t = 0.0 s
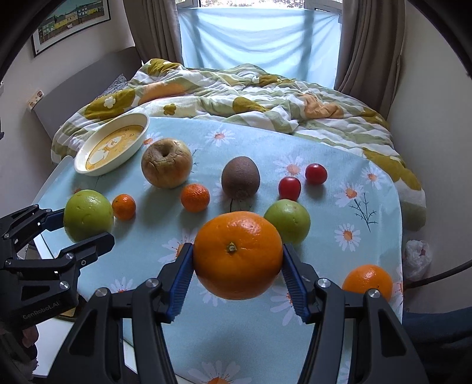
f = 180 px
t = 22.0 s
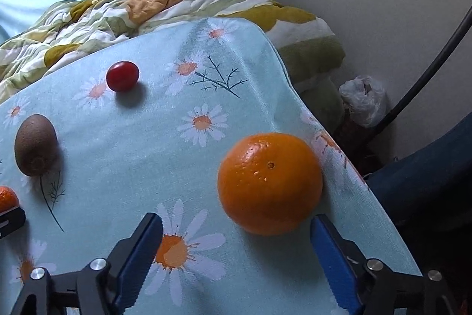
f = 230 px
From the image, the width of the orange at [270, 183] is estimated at 57mm.
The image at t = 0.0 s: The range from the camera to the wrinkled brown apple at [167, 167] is 210mm.
